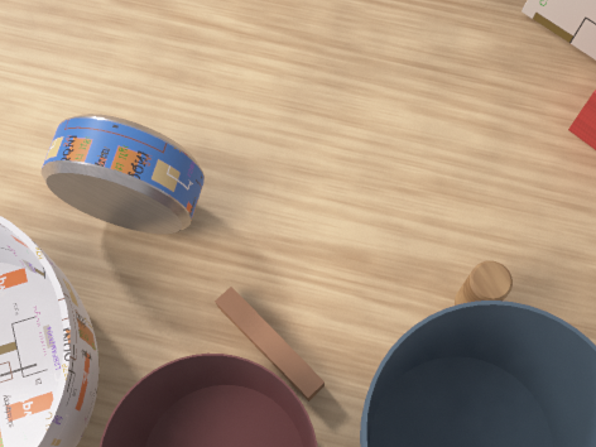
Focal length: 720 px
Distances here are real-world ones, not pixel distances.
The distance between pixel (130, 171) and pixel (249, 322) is 11 centimetres.
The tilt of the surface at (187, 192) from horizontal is 75 deg.
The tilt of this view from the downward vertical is 21 deg.
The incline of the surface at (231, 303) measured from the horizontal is 0 deg.
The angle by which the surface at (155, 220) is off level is 90 deg.
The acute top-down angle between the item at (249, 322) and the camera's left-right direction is 46 deg.
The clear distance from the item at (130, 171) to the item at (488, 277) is 16 centimetres.
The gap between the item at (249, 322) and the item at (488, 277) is 9 centimetres.
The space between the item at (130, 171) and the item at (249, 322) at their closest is 4 centimetres.
